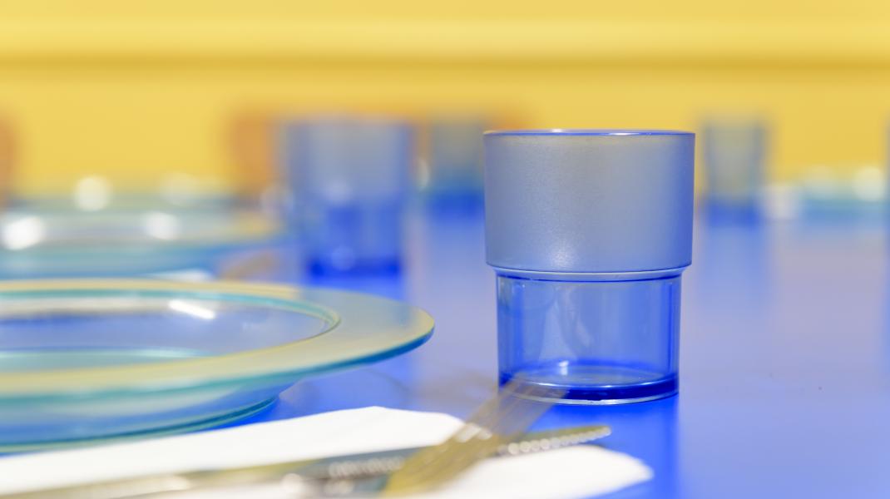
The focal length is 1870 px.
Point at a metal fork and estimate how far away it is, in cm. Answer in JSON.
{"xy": [473, 437], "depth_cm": 58.2}
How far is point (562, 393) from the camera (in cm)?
64.3
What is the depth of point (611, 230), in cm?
63.2
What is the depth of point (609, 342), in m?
0.65
